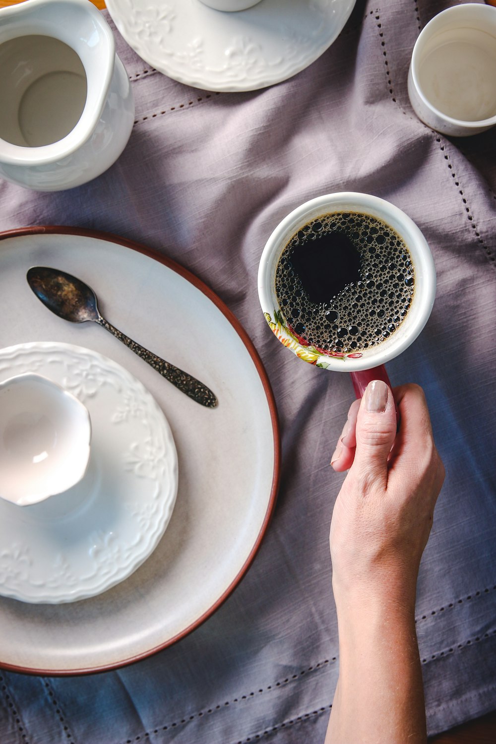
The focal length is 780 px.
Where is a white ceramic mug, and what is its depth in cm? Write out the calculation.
Pixel: (417, 300)
Edges: (326, 195), (375, 378)
Span in pixels = √((375 − 326)² + (378 − 195)²) = 189 px
Actual span ≈ 9.7 cm
Distance from the camera = focal length × actual span / span in pixels = 780 × 9.7 / 189 = 40.0 cm
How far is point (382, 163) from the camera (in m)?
0.45
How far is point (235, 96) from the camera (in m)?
0.45
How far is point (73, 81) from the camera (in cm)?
42.3
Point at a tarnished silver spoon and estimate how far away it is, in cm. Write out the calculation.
Pixel: (87, 309)
Edges: (29, 269), (215, 404)
Span in pixels = √((215 − 29)² + (404 − 269)²) = 230 px
Actual span ≈ 13.1 cm
Distance from the camera = focal length × actual span / span in pixels = 780 × 13.1 / 230 = 44.4 cm
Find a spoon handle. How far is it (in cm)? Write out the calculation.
Pixel: (166, 369)
Edges: (97, 320), (215, 404)
Span in pixels = √((215 − 97)² + (404 − 320)²) = 145 px
Actual span ≈ 8.3 cm
Distance from the camera = focal length × actual span / span in pixels = 780 × 8.3 / 145 = 44.6 cm
